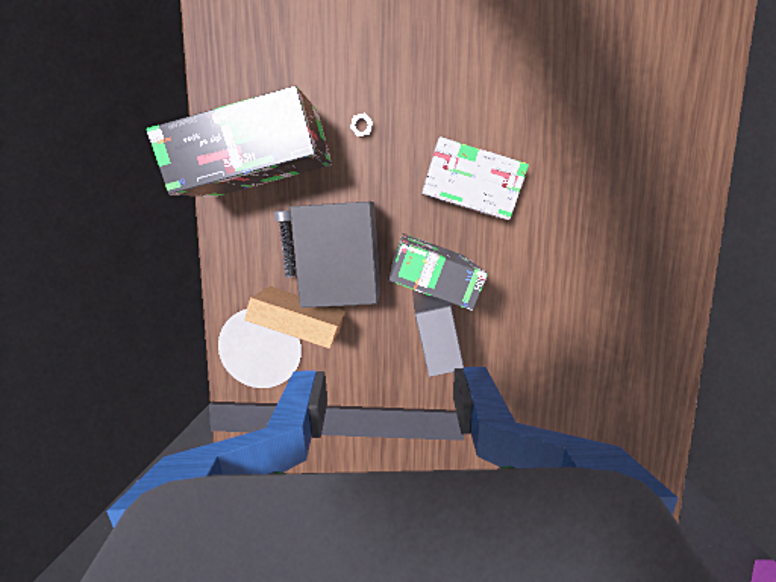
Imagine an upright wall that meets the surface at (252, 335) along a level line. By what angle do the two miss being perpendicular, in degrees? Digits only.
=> 0
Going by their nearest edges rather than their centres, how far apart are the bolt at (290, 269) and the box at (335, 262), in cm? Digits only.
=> 1
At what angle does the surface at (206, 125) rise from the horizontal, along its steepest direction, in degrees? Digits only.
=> 0
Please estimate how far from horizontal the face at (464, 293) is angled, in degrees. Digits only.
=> 0
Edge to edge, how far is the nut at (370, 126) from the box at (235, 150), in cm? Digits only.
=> 3
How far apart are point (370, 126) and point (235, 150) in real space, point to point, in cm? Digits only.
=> 13
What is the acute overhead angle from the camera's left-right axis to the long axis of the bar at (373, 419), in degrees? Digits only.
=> 1
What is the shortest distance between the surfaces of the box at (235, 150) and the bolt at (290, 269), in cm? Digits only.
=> 3
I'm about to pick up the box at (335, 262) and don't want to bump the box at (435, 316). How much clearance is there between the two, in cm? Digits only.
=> 3
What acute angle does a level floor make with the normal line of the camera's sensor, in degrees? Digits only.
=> 79
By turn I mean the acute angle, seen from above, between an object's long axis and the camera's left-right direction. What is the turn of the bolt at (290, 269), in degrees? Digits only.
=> 85
